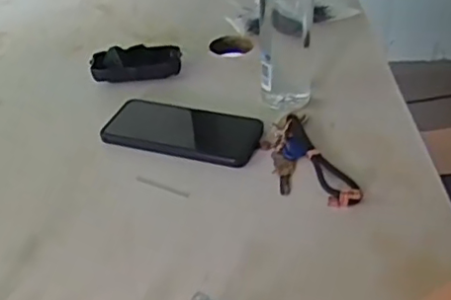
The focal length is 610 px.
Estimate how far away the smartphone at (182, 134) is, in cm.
65.8
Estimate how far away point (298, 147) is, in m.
0.60
